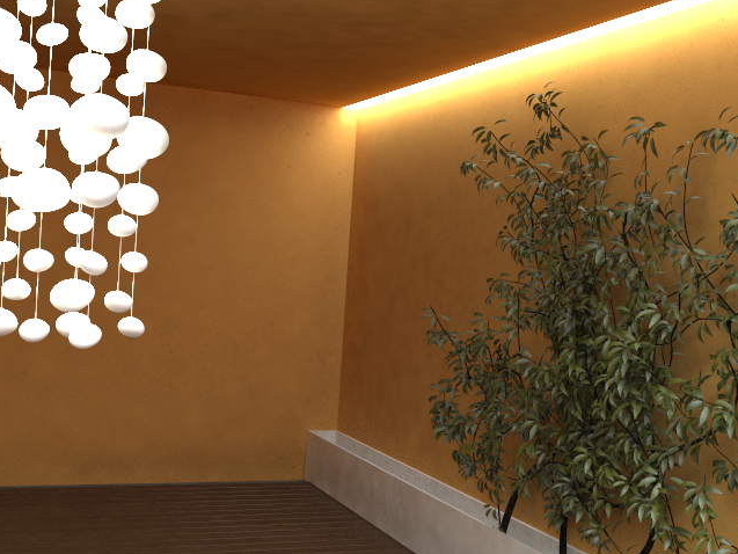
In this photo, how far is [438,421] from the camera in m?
5.68

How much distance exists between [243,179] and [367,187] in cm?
96

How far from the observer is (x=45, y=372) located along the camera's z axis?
744 centimetres

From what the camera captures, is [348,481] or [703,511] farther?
[348,481]

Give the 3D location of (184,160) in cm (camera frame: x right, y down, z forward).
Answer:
(-139, -88, 778)

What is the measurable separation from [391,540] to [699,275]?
310 cm

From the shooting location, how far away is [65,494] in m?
7.19

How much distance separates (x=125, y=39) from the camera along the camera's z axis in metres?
2.65

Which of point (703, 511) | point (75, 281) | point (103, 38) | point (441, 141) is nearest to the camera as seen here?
point (103, 38)

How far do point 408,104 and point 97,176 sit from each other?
4.94 metres

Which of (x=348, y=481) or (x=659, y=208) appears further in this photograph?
(x=348, y=481)

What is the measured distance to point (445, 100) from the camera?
683cm

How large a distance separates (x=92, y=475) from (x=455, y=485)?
9.40 ft

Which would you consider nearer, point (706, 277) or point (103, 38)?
point (103, 38)

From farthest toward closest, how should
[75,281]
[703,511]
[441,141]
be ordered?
[441,141] → [703,511] → [75,281]

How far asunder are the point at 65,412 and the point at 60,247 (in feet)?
3.95

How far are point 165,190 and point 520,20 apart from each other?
11.7 ft

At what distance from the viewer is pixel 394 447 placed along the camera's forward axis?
727cm

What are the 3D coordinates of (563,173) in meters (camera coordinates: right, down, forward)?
(1.00, -0.53, 5.28)

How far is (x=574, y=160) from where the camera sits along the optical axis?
197 inches

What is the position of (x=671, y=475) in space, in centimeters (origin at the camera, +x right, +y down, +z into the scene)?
(134, 88, 454)

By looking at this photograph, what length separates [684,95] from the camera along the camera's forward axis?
4605 mm

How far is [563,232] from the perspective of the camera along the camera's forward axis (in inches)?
189
